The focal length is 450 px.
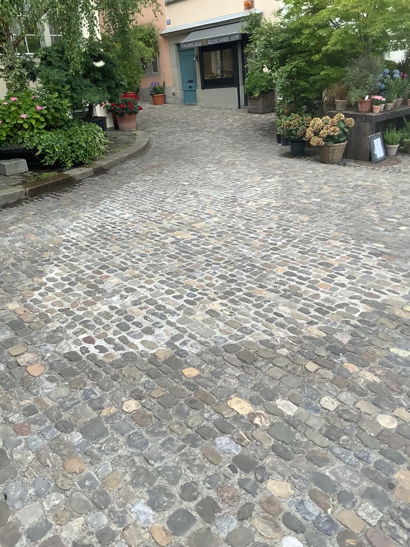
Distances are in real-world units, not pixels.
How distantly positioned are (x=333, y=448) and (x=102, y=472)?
3.21ft

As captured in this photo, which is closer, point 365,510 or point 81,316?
point 365,510

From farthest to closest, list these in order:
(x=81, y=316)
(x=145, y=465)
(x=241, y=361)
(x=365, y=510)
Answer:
1. (x=81, y=316)
2. (x=241, y=361)
3. (x=145, y=465)
4. (x=365, y=510)

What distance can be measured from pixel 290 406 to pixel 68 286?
6.85ft

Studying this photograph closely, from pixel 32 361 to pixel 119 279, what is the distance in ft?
3.78

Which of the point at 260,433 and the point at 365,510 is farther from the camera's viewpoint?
the point at 260,433

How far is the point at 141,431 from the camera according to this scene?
2078mm

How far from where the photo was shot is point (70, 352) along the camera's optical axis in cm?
270

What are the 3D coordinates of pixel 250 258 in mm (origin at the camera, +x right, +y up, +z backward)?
(400, 78, -3969)

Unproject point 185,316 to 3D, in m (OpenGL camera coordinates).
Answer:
(-0.12, -0.33, -3.07)

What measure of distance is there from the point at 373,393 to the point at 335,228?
8.54ft

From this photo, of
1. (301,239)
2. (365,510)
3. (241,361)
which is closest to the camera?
(365,510)

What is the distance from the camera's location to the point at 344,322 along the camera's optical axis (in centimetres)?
291

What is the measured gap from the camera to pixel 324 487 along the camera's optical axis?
5.84 ft

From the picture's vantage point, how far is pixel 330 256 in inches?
155

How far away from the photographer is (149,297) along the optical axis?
132 inches

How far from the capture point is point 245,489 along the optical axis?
1.78 m

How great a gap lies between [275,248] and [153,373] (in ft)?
6.84

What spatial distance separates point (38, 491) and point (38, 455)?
0.20 m

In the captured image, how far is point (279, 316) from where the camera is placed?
9.91 ft

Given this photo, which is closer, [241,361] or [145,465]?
[145,465]

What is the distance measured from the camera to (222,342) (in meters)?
2.77

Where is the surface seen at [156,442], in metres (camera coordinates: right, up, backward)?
(-0.21, -0.78, -2.02)
